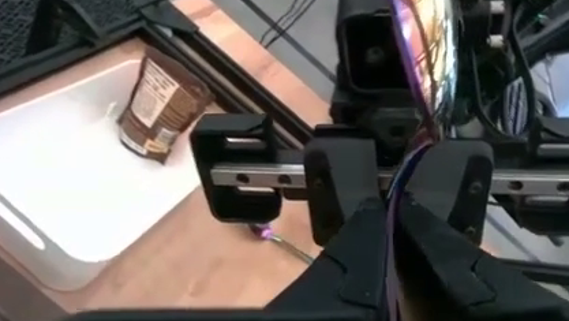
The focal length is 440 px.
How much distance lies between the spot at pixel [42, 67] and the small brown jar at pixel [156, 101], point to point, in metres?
Looks like 0.129 m.
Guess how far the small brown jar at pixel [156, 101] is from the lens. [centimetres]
Approximately 44.8 cm.
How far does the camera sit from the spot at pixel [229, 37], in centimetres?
Maybe 70.5 cm.
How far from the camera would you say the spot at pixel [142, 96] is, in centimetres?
About 45.4 cm.
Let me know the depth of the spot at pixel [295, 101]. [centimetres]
Depth: 70.1 cm.
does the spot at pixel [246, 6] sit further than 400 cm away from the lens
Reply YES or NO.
NO.
